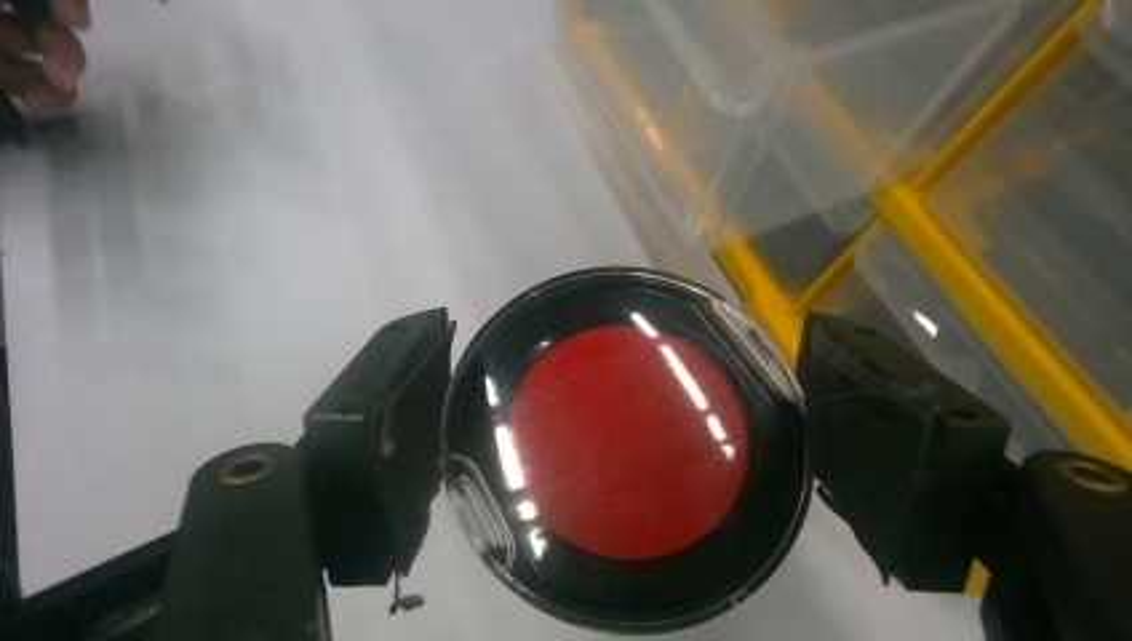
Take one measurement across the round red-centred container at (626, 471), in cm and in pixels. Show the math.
Actual size ~ 4.9 cm
Opposite edges: (444, 451), (804, 451)
Apparent size = 804 - 444 = 360 px
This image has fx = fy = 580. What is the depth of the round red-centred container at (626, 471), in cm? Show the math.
Depth = focal length * actual size / apparent size = 580 * 4.9 / 360 = 7.9 cm
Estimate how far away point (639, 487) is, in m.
0.076
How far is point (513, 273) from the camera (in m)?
0.315
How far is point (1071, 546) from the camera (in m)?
0.053
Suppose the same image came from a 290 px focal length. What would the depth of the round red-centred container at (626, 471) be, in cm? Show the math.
Depth = focal length * actual size / apparent size = 290 * 4.9 / 360 = 3.9 cm
